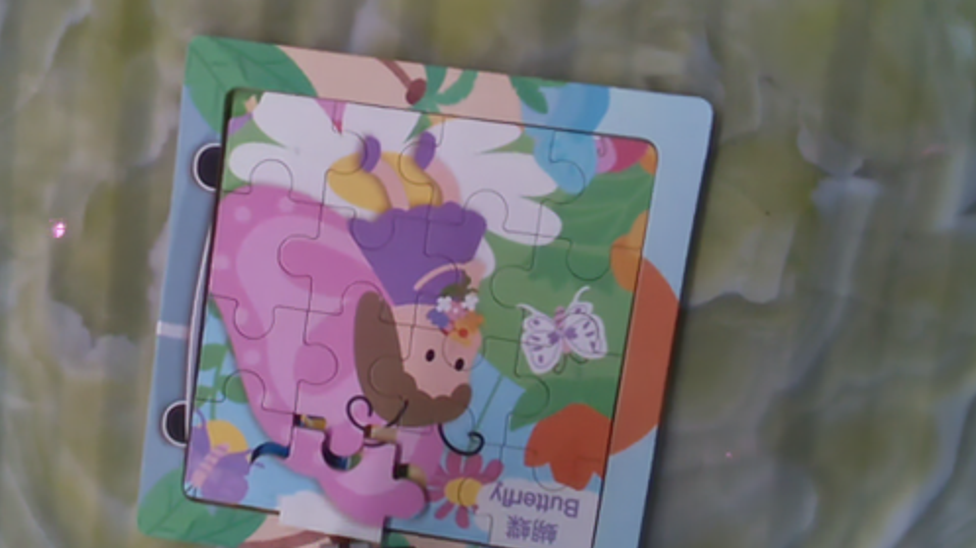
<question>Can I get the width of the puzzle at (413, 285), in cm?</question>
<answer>Close to 14.7 centimeters.</answer>
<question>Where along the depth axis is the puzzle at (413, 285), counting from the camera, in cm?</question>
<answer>Roughly 25.6 centimeters.</answer>
